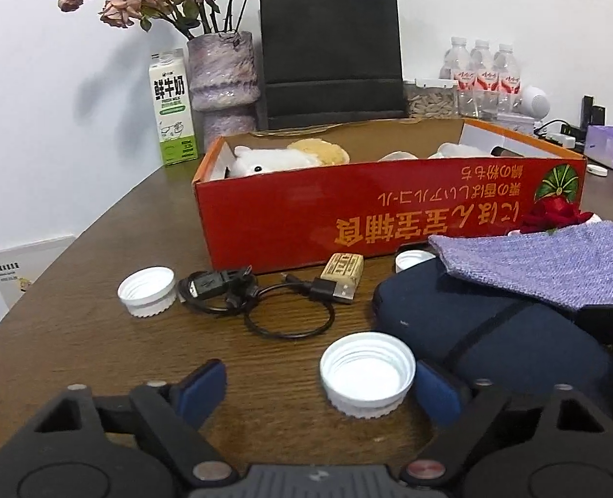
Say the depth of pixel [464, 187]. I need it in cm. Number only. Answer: 24.4
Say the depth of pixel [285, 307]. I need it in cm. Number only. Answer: 22.1
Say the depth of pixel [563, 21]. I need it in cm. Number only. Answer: 62.0
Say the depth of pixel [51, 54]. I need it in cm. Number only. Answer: 64.2
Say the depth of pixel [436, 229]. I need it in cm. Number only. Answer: 25.8
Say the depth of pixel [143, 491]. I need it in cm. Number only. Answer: 4.8
